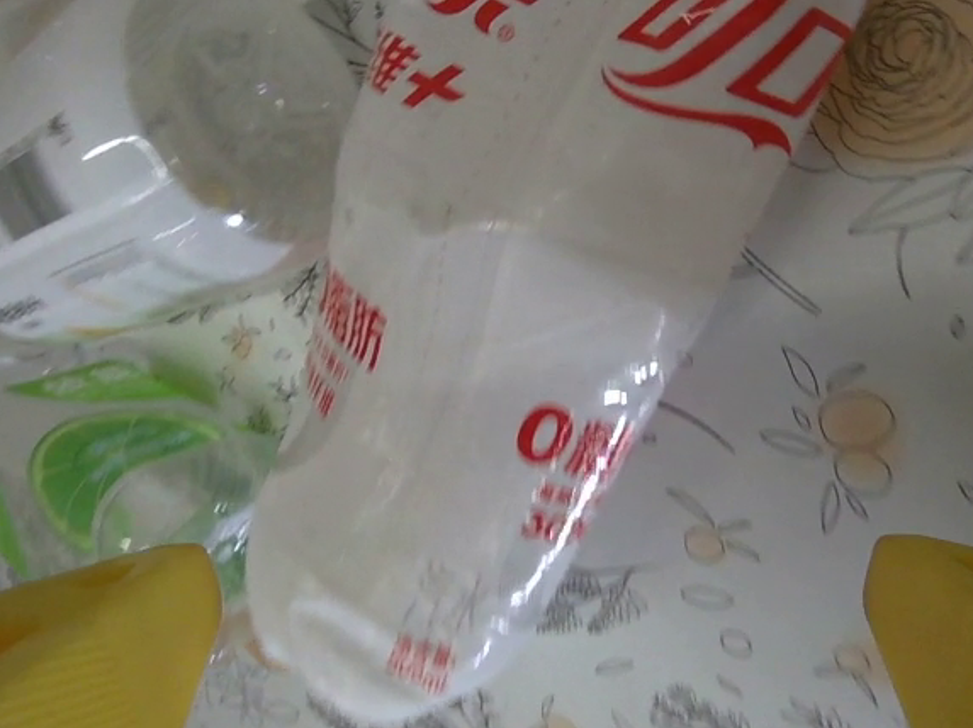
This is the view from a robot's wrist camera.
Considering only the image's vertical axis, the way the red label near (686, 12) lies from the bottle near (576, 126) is up.
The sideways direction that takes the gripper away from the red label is left.
